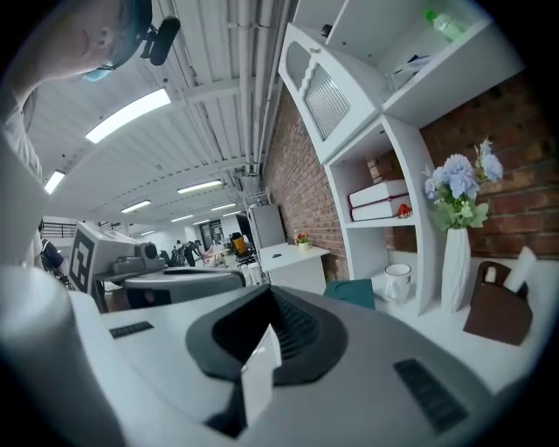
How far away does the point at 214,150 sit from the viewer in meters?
2.440

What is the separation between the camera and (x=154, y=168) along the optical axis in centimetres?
218.4

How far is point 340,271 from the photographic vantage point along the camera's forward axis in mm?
1036

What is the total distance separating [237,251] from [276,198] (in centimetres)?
192.4

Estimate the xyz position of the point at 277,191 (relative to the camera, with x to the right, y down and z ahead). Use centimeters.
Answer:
(12.6, -60.1, 251.9)

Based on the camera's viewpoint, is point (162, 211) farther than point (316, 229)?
Yes

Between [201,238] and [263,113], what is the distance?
368.0cm

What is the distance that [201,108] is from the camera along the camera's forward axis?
54.45 inches

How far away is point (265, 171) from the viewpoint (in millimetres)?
3153

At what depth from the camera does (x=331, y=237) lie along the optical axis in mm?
1083

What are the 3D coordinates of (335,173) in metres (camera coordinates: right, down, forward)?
(0.247, -0.187, 0.453)

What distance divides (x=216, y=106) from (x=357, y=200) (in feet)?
7.128

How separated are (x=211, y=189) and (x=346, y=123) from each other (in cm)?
405.5

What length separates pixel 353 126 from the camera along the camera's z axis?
0.884ft

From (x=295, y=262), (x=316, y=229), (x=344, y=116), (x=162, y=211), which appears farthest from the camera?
(x=162, y=211)

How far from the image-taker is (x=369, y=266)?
17.75 inches

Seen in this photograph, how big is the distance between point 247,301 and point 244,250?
3702mm

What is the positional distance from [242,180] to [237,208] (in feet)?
2.945

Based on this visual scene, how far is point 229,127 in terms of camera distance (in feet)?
6.403

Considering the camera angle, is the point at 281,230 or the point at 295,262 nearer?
the point at 295,262

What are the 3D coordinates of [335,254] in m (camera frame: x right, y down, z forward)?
(0.567, 0.280, 1.061)

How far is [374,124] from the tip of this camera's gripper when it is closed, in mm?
404

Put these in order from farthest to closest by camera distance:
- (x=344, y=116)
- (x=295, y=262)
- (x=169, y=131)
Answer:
(x=169, y=131) → (x=295, y=262) → (x=344, y=116)

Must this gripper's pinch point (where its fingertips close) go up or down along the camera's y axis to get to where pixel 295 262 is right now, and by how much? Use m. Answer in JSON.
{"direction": "down", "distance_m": 0.280}

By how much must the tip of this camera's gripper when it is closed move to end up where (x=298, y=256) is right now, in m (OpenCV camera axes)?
(0.265, 0.265, 1.092)

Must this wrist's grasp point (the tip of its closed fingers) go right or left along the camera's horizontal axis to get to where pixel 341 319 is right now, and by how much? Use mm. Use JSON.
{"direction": "right", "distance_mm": 45}
